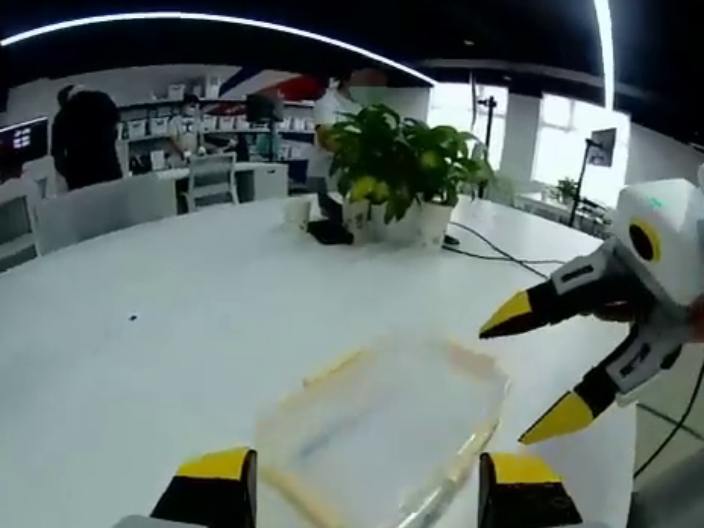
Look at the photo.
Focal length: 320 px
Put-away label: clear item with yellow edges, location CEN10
Looking at this photo, what's the depth of the white table at 117,370 in mm? No need to be exact. Just the number.
270
How far apart are the potted plant at 405,166 and the white table at 117,370 in real space, point to point in mm? No need to be exact. Just the number.
612
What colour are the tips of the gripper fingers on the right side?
Yellow and black
How far off is the point at 339,436 from the point at 295,38 in mm? No need to be exact. Just the number.
5949
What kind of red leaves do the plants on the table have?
The leaves of the plants on the table are green, not red.
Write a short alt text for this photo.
Robot gripper fingers over a white table with a clear, yellow-edged item and leafy potted plants, in a room with people in the background.
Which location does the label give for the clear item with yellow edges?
The label gives the location as CEN10.
Now determine: the point at 99,354 or the potted plant at 405,166, which is farther from the camera?
potted plant at 405,166
